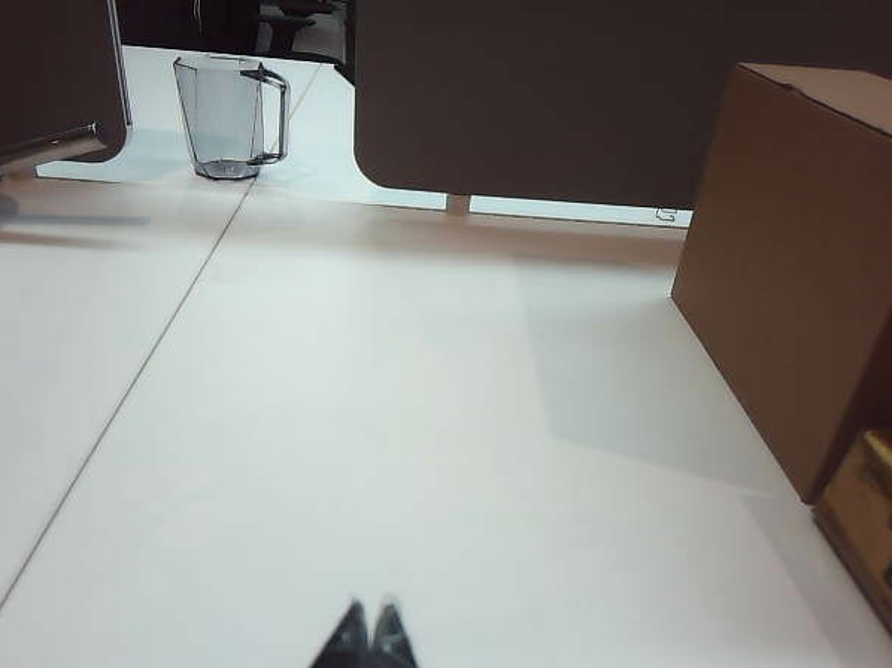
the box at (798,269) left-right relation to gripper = right
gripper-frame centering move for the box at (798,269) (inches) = 7.8 right, 2.1 down
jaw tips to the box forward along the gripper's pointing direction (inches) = 10.9
